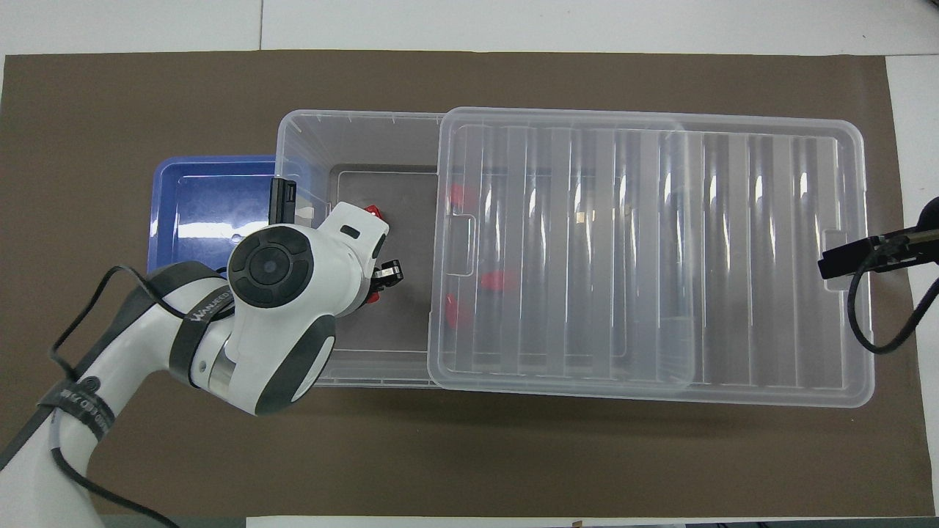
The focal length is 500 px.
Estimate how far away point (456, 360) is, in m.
0.669
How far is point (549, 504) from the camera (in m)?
0.813
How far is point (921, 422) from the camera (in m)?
0.817
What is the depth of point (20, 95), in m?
0.896
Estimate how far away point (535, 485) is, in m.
0.814
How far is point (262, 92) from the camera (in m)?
0.888
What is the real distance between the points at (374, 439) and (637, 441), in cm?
43.0
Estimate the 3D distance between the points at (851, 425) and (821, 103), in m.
0.550
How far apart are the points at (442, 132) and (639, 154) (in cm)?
27.6
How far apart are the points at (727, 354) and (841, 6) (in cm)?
72.8
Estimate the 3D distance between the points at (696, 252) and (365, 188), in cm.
53.8
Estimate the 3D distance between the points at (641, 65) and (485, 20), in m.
0.292
